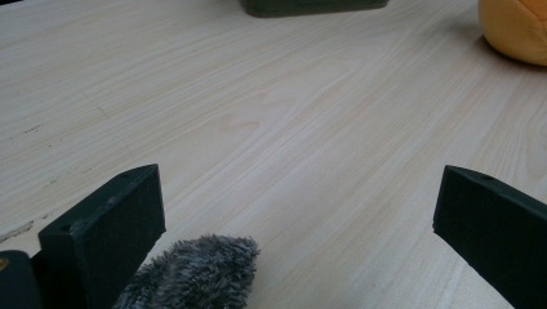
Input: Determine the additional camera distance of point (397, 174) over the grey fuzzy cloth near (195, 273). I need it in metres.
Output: Around 0.075 m.
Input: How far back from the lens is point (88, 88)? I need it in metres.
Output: Around 0.238 m.
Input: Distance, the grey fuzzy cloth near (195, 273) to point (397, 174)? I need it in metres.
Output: Around 0.141 m.
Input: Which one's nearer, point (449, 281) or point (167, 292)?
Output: Point (167, 292).
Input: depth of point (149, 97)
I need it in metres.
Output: Around 0.232 m.
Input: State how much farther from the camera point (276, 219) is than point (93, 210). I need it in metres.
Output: Around 0.099 m.
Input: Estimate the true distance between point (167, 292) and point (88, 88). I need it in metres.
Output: Around 0.205 m.
